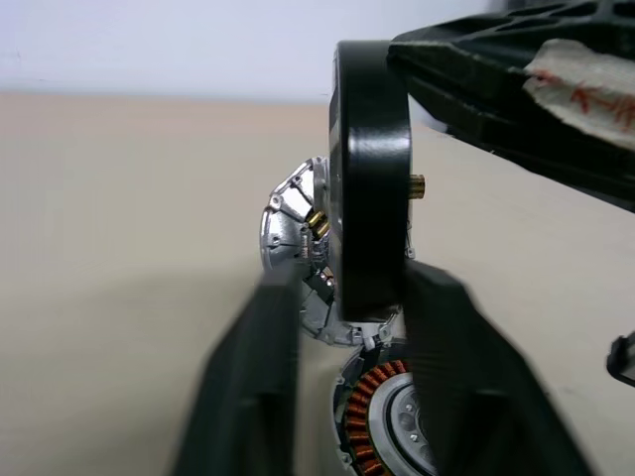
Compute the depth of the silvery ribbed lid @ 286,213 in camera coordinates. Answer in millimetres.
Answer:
Its depth is about 172 millimetres.
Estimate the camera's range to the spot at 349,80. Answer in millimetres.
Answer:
The camera is 89 millimetres from the spot at 349,80.
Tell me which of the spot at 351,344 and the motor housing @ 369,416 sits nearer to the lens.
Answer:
Closer: the motor housing @ 369,416
